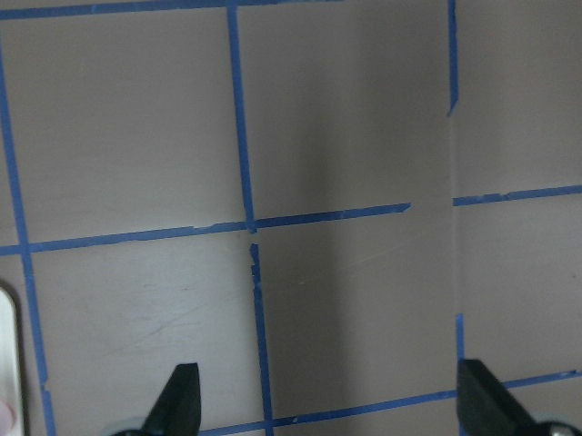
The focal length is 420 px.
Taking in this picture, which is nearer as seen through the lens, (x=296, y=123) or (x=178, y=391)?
(x=178, y=391)

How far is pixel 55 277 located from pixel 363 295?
1.124ft

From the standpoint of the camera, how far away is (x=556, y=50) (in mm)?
494

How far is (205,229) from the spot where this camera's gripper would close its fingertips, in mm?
331

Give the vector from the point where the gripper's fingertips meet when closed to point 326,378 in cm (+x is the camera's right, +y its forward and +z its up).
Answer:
(2.6, 34.3, -13.2)

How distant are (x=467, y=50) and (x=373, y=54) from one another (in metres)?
0.11

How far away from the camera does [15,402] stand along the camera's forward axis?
0.46 m

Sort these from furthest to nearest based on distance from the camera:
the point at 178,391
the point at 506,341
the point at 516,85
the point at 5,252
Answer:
the point at 506,341, the point at 516,85, the point at 5,252, the point at 178,391

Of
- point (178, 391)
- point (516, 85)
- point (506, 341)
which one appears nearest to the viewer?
point (178, 391)

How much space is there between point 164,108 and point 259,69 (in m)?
0.11

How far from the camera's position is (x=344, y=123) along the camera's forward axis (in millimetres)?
474

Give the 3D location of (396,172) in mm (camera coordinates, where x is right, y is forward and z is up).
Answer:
(118, 487, 55)

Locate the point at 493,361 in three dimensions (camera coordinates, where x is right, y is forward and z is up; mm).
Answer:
(250, 527, -178)

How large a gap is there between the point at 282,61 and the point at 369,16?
10.9 centimetres

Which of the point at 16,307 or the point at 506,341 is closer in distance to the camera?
the point at 16,307

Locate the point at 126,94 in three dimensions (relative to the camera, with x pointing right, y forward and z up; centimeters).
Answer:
(-17.6, 44.4, 13.2)

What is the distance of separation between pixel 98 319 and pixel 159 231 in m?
0.12

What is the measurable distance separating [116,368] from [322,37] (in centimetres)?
43.3

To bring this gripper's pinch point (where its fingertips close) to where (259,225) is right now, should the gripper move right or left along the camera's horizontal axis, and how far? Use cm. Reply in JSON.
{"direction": "left", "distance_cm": 5.1}

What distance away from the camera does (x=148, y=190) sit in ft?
1.50

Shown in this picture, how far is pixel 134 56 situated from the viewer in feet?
1.45

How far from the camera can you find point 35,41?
1.407 feet

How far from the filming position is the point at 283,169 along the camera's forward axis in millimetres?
472

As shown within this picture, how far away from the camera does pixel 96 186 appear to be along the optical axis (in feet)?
1.48

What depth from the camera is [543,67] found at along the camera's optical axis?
0.49 meters

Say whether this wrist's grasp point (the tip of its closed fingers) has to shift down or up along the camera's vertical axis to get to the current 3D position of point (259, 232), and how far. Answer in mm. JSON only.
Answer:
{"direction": "up", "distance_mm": 44}

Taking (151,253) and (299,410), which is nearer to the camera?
(151,253)
